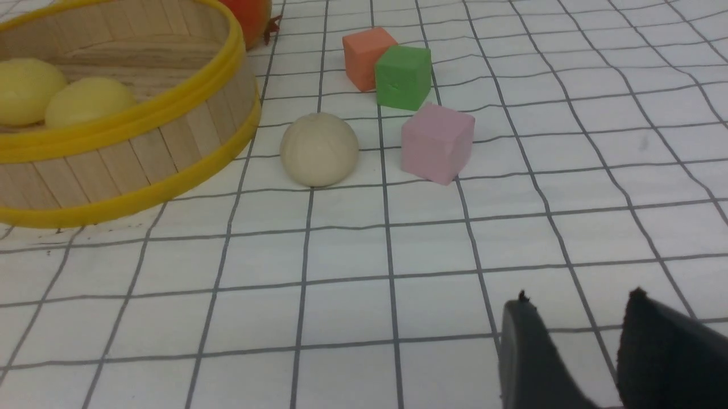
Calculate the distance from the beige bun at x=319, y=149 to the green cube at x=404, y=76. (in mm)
97 mm.

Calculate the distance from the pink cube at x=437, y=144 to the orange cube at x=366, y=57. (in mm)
127 mm.

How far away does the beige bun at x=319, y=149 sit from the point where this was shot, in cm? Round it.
32 cm.

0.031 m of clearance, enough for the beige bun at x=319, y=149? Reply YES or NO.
NO.

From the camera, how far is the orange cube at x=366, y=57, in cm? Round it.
39 cm.

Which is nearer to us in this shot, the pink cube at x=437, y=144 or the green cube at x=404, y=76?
The pink cube.

